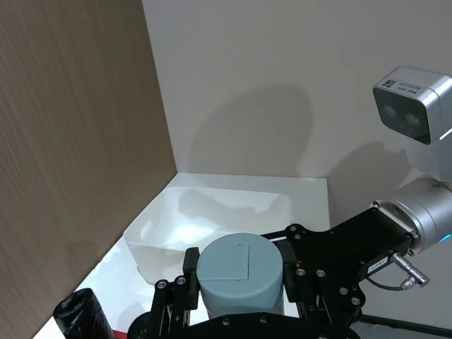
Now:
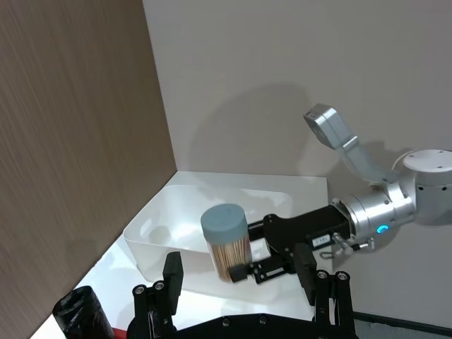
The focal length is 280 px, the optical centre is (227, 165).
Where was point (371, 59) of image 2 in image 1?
[370, 61]
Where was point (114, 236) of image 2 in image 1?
[114, 238]
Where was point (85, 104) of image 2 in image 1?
[86, 107]
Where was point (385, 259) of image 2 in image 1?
hidden
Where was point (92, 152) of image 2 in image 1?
[93, 155]
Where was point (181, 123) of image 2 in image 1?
[181, 125]
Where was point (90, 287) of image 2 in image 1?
[90, 289]
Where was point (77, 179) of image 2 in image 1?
[77, 182]
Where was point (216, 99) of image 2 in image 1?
[216, 101]
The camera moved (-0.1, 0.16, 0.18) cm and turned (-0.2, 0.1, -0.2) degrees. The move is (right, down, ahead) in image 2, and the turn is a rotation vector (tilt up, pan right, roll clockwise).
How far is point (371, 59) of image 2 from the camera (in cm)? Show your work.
Match in image 1: (370, 61)
Lens distortion: small
With the camera's turn undone = (370, 61) rotated by (0.2, -0.1, 0.2) degrees = (370, 60)
Disparity in x = 370 − 371 = -1 px, too small to triangulate
Estimated depth ≈ 66.8 cm
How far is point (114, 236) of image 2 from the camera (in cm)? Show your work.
Match in image 1: (114, 238)
Lens distortion: small
With the camera's turn undone = (114, 238) rotated by (0.2, -0.1, 0.2) degrees = (113, 237)
Disparity in x = 113 − 114 = -1 px, too small to triangulate
Estimated depth ≈ 67.8 cm
